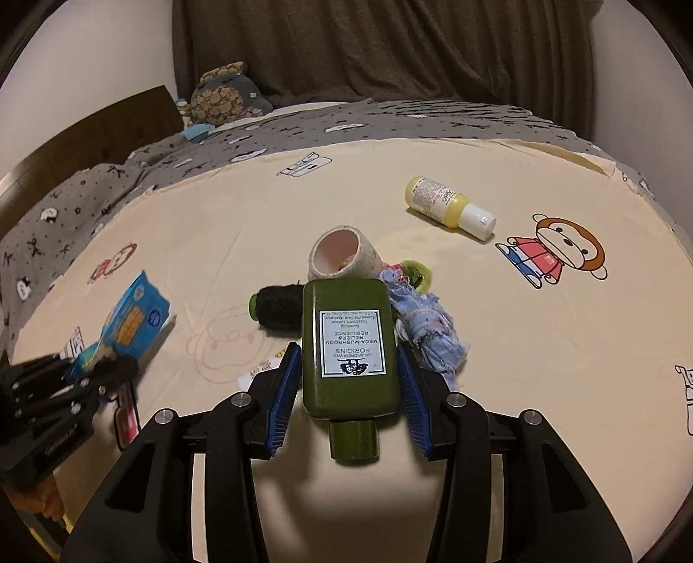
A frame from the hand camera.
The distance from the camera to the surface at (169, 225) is 341 millimetres.
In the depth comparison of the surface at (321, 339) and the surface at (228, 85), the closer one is the surface at (321, 339).
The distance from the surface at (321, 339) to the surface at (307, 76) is 1578 millimetres.
